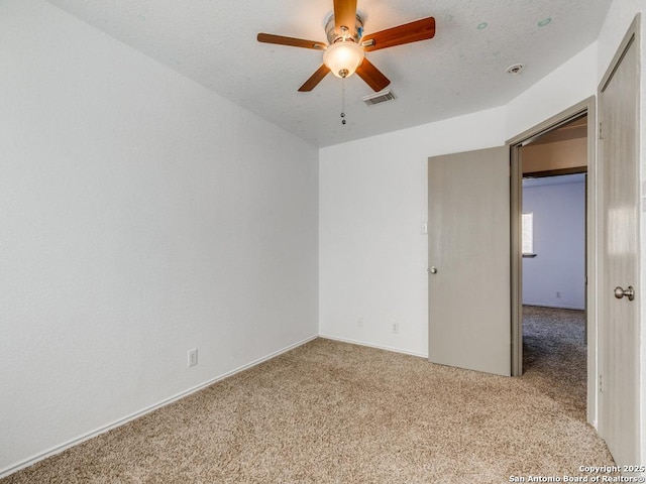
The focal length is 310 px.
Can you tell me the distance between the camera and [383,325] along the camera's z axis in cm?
351

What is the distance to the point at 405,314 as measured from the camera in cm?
337

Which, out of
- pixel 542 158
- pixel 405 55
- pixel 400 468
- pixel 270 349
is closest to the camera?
pixel 400 468

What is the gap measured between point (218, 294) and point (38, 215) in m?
1.33

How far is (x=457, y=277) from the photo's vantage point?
9.66 feet

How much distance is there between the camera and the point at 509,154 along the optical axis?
275 cm

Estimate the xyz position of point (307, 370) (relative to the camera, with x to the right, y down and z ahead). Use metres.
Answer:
(-0.15, 1.21, 2.88)

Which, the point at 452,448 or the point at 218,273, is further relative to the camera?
the point at 218,273

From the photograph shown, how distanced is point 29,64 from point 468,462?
3146mm

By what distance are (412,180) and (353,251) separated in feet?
3.47

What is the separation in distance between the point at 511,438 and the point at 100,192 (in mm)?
2924

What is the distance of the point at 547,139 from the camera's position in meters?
3.83

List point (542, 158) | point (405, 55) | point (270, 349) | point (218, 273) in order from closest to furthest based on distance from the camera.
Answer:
point (405, 55) < point (218, 273) < point (270, 349) < point (542, 158)

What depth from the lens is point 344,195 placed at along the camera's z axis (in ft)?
12.4

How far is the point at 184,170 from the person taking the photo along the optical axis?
239 cm

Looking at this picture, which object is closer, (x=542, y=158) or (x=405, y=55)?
(x=405, y=55)

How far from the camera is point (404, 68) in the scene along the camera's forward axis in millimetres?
2252

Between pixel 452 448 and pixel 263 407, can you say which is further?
pixel 263 407

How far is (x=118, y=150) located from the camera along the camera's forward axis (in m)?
1.99

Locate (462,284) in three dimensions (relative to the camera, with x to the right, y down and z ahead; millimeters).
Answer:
(1329, 408, 2922)

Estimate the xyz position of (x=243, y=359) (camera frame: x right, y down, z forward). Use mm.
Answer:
(-747, 1109, 2898)

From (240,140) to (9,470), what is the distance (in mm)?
2618

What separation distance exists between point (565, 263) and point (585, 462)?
526cm
